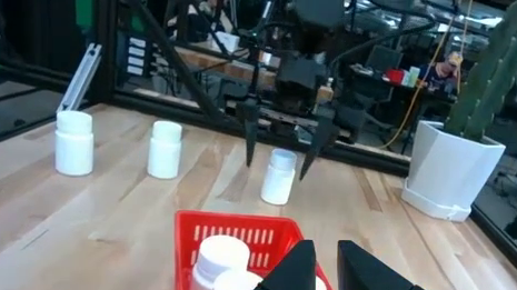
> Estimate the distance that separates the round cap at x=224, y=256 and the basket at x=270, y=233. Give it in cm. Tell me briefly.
Around 10.5 cm.
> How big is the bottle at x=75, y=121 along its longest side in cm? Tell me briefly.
About 7.9 cm.
